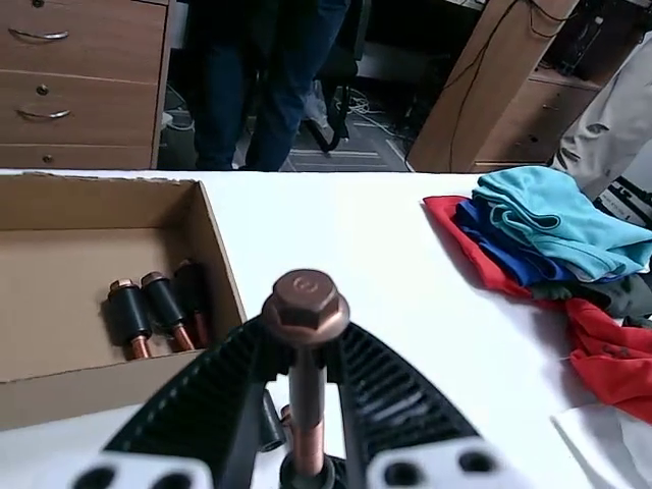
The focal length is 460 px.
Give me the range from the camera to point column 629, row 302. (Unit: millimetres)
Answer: 478 mm
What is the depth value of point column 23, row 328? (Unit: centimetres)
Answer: 28.6 cm
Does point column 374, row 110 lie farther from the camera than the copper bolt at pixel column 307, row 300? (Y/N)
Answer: Y
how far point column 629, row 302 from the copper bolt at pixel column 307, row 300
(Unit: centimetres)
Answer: 48.3 cm
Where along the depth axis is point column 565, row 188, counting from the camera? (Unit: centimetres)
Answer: 55.9 cm
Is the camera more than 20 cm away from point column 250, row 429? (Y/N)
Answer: N
